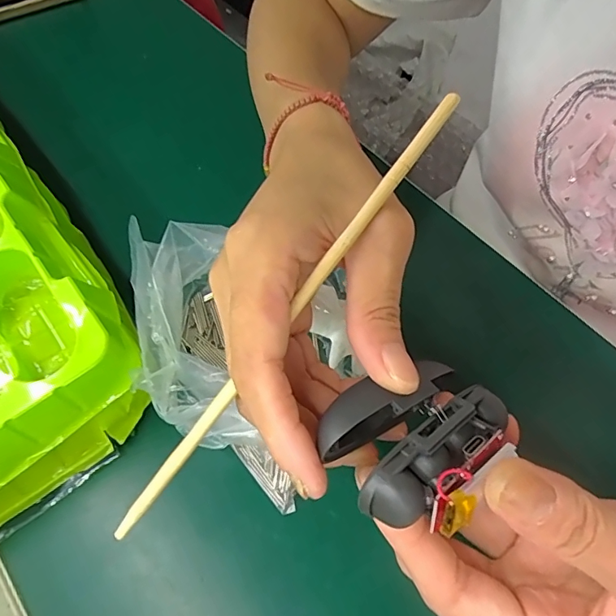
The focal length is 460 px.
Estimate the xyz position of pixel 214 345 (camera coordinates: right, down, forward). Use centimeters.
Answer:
(-5.1, 2.1, 25.3)

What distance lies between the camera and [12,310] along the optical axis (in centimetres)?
22.5

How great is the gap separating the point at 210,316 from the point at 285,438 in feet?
0.436

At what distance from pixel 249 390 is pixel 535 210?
0.756ft

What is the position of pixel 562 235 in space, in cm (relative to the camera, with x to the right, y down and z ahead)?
(15.4, -4.4, 28.1)

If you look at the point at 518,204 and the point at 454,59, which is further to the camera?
the point at 454,59

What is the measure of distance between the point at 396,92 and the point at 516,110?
2.747ft

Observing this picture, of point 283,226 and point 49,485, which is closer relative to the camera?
point 283,226

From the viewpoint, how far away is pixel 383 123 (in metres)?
0.986

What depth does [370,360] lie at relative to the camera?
0.504 ft

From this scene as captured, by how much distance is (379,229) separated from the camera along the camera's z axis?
161mm

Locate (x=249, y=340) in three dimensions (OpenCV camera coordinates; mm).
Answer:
(-18, 10, 142)

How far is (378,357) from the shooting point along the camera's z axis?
0.153 meters

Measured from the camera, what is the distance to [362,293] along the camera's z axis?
0.533 ft

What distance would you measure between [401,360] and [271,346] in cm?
4.3

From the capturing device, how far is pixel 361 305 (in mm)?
161

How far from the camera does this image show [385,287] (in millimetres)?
161

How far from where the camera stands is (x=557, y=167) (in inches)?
9.99

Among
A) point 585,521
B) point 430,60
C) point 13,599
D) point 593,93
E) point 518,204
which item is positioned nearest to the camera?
point 585,521

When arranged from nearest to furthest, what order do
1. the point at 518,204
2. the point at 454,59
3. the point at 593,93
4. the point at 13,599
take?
the point at 13,599 < the point at 593,93 < the point at 518,204 < the point at 454,59

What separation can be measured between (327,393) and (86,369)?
0.096m

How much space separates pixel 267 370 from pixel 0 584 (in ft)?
0.546

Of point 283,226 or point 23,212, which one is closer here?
point 283,226
